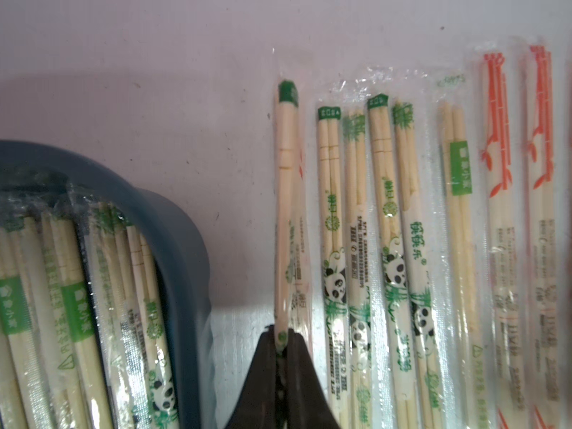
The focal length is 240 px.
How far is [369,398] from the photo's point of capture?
0.134 meters

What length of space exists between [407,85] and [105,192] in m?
0.144

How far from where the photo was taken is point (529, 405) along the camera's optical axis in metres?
0.141

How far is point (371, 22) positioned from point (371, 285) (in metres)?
0.131

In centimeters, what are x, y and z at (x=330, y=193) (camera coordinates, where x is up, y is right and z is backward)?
(1.0, 2.3, -12.7)

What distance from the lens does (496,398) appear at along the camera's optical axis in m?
0.140

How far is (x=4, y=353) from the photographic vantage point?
0.389ft

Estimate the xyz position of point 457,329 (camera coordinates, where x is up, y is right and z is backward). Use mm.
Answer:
(-59, 94, -136)

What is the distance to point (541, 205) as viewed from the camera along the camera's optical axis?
13.6cm

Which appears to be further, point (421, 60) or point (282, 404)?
point (421, 60)

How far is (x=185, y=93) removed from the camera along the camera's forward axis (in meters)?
0.122

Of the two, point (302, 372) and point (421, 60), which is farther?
point (421, 60)

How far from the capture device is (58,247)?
4.64 inches

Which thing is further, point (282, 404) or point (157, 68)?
point (157, 68)

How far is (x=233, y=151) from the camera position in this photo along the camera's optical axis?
12.5 centimetres

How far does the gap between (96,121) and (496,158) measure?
0.212 m

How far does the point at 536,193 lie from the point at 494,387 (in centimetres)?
10.3

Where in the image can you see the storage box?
(179,237)
